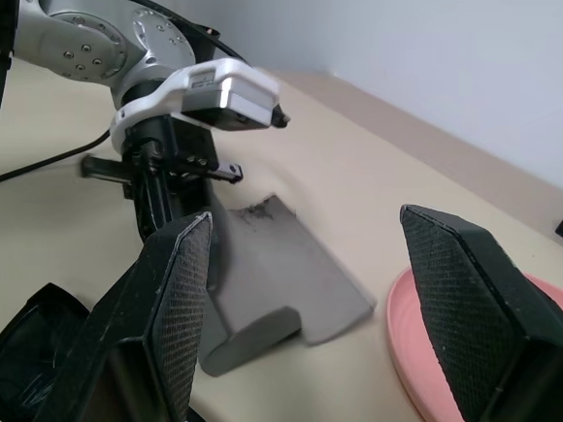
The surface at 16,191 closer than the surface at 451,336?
No
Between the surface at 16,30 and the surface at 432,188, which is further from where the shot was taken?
surface at 432,188
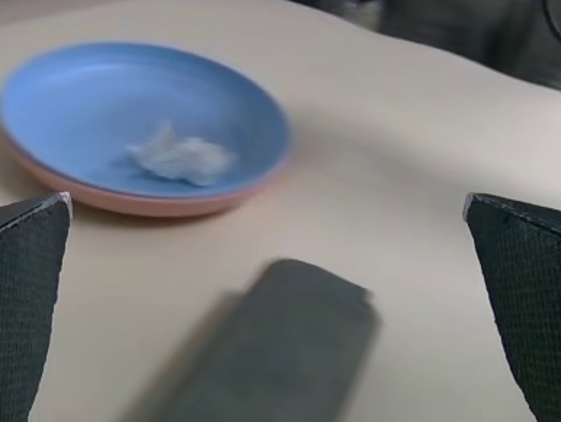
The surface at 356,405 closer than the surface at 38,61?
Yes
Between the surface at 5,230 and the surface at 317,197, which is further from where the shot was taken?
surface at 317,197
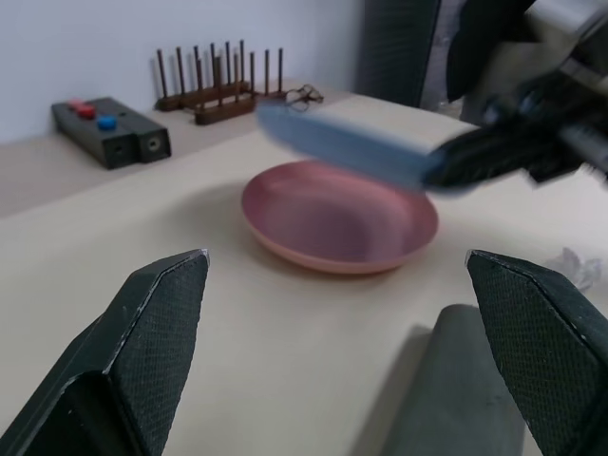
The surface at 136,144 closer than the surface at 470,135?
No
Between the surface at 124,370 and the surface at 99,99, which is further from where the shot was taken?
surface at 99,99
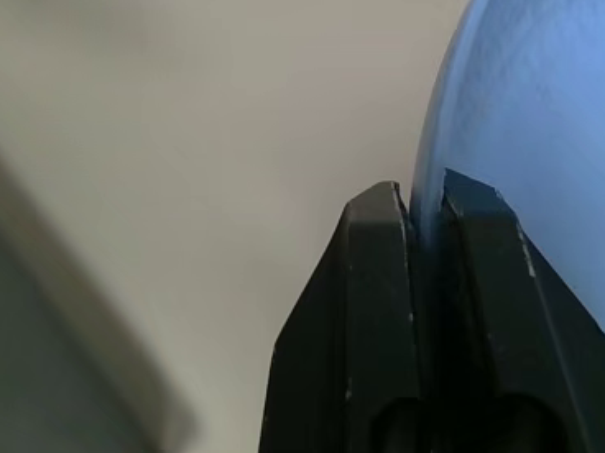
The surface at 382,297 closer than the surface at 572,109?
Yes
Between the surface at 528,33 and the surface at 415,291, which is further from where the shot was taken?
surface at 528,33
